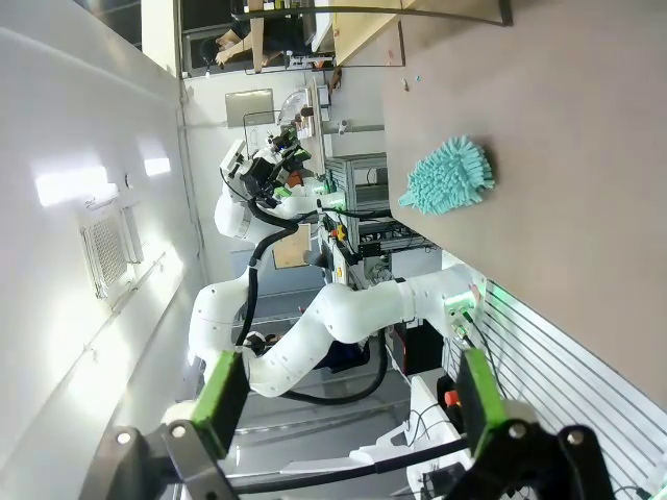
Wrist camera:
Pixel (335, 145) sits 4.470 metres from the camera.
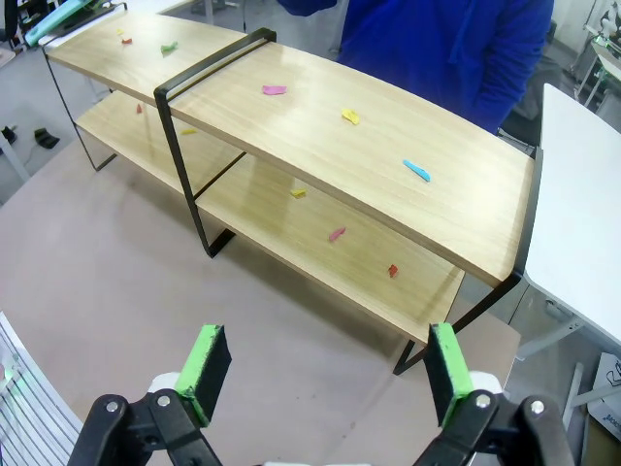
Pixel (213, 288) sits 0.613 metres from the camera.
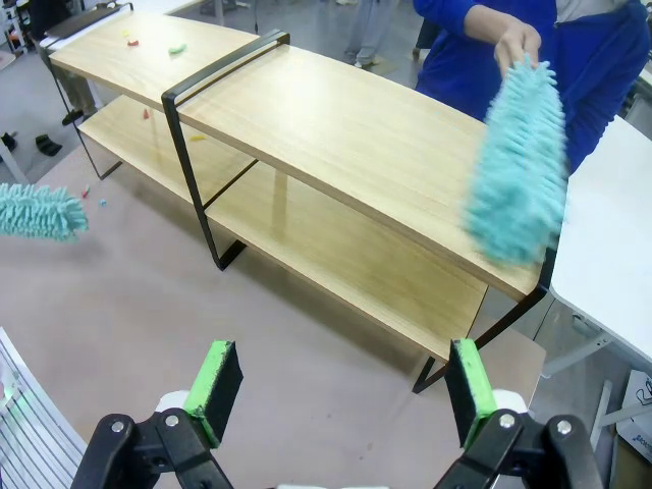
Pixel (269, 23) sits 2.969 metres from the camera.
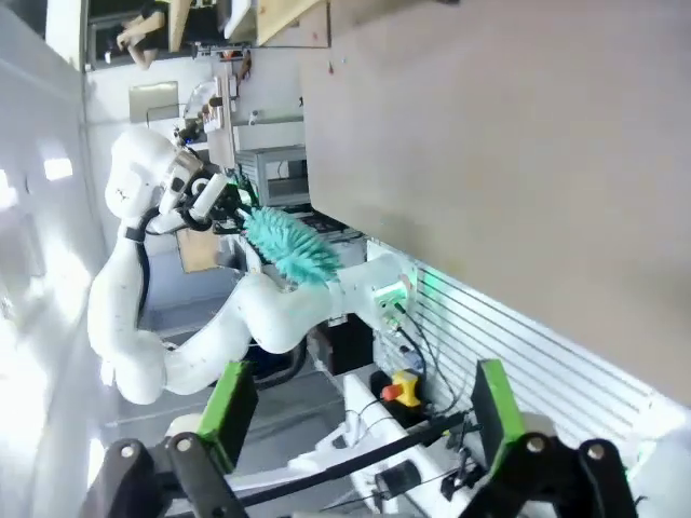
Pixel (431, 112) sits 0.532 metres from the camera.
